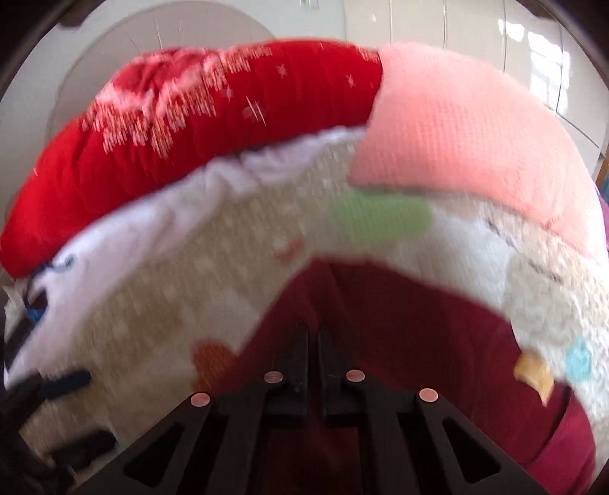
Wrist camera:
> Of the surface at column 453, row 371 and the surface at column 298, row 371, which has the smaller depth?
The surface at column 298, row 371.
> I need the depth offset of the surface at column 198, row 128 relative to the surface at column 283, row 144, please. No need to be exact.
-74 mm.
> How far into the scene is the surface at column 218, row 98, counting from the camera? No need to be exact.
229 mm.
